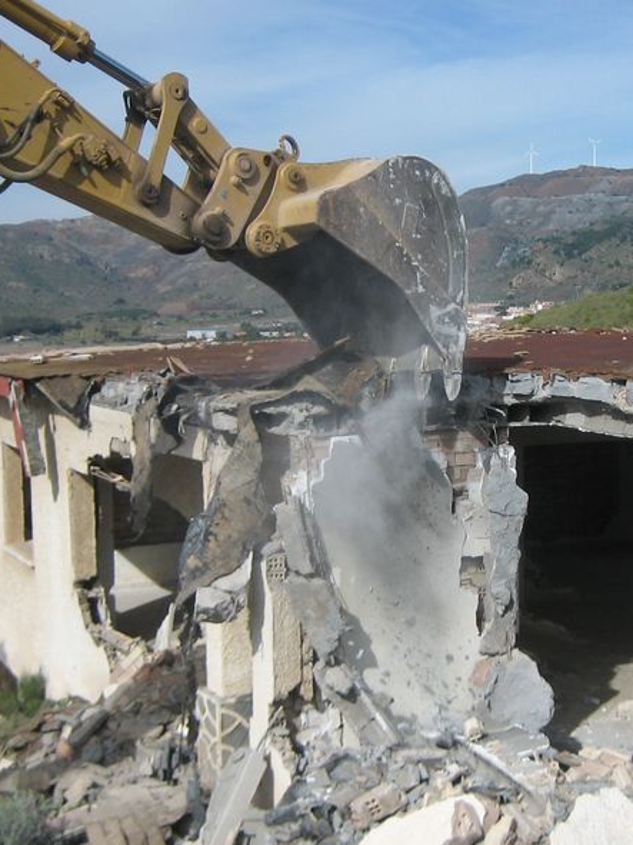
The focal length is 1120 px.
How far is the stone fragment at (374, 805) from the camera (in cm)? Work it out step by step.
Edge pixels: (350, 820), (403, 791)
Real size ≈ 33.3 cm
Apparent size = √((403 − 350)² + (820 − 791)²) = 60 px
Distance from the camera = focal length × real size ÷ apparent size = 1120 × 33.3 ÷ 60 = 621.6 cm
